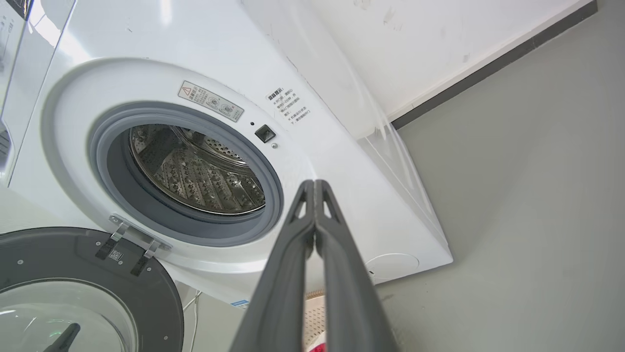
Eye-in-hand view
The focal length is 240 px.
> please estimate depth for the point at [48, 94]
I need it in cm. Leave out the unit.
31.1
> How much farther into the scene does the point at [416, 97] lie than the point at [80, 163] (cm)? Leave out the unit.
47.6
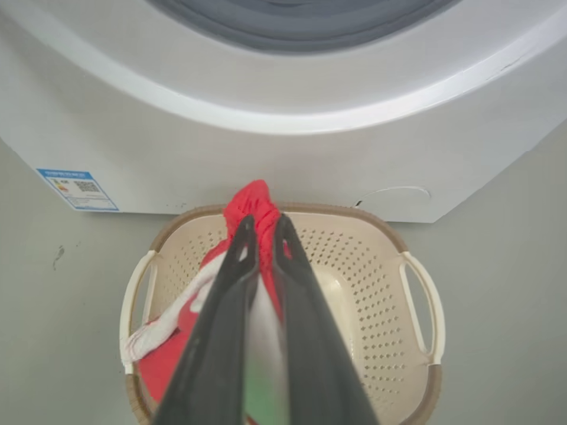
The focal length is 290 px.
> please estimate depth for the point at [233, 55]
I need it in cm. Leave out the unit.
25.2
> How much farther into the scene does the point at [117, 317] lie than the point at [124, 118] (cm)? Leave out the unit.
12.7
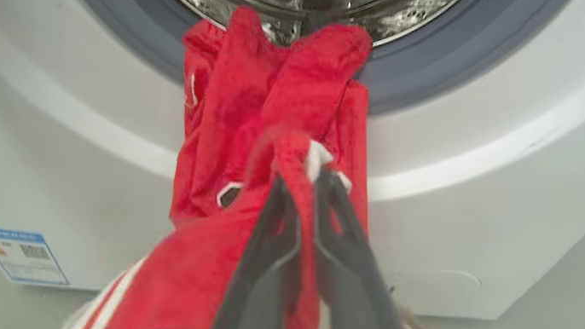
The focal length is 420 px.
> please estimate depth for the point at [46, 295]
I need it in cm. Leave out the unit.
52.9
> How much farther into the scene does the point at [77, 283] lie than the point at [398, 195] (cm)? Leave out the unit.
14.7
